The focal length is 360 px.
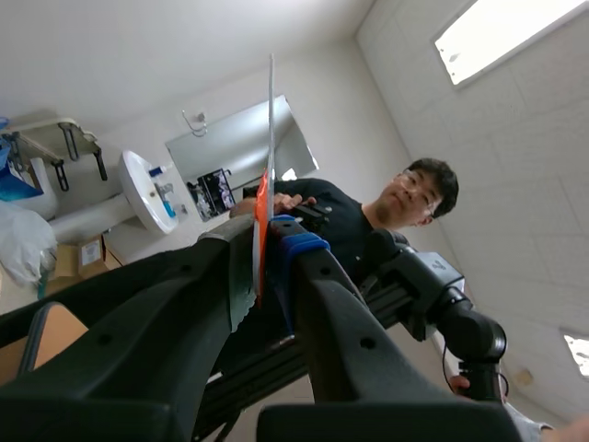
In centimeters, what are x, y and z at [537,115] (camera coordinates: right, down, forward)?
(103.2, -45.0, 155.1)

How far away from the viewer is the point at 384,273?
0.83m

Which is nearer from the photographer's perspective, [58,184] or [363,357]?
[363,357]

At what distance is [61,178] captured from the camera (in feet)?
7.47

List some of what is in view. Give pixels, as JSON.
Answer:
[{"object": "orange-red band", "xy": [261, 221]}]

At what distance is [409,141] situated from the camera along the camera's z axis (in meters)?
2.56

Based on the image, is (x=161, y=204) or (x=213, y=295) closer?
(x=213, y=295)

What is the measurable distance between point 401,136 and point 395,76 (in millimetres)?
450

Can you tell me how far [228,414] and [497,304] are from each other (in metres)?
2.31

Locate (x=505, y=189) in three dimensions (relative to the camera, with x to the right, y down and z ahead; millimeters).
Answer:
(1106, -159, 1923)

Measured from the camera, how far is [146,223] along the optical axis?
207.7cm

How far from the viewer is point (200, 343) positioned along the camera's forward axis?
8.6 cm

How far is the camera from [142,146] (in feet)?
7.95

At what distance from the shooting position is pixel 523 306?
87.92 inches

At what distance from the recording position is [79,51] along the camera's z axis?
1.54 meters

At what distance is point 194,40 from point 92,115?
2.581ft

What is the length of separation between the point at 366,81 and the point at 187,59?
1281mm
